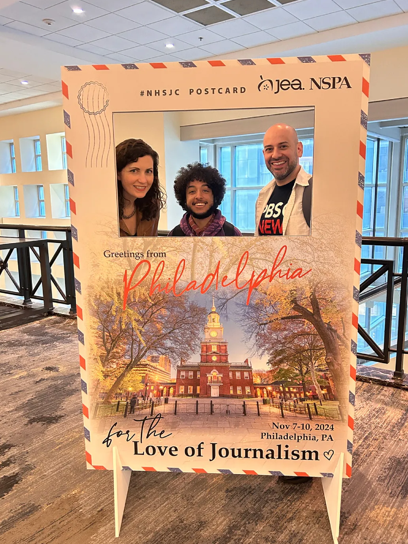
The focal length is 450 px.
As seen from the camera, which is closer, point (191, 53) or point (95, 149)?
point (95, 149)

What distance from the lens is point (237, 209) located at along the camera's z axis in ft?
5.57

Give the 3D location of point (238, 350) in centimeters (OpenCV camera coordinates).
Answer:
(13, 28, 161)

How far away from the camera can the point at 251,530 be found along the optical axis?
1728mm

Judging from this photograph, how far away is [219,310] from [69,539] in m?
1.07

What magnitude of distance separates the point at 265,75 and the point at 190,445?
134 cm

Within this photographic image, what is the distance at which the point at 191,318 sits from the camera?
63.3 inches

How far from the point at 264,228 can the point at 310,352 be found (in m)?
0.48

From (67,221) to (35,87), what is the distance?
9.87 feet

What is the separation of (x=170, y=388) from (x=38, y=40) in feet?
19.4

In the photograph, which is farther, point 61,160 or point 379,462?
point 61,160

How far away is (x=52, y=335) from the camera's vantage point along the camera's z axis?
4351 millimetres

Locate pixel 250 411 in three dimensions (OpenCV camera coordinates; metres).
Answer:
(0.17, 0.52, 1.65)

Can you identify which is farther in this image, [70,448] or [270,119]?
[70,448]

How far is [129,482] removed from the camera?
6.70ft

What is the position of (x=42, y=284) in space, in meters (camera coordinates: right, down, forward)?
(-1.77, 0.14, 4.90)

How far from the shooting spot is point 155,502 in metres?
1.91

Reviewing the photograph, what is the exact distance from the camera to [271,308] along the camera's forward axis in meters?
1.58

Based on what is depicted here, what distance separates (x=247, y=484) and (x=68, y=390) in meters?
1.55

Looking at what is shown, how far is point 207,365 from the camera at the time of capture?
64.3 inches

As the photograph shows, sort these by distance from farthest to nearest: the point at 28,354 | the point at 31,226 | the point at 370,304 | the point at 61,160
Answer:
the point at 61,160 → the point at 370,304 → the point at 31,226 → the point at 28,354

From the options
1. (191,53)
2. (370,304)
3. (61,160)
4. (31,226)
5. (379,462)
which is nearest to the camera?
(379,462)

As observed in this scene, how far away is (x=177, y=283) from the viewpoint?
158cm
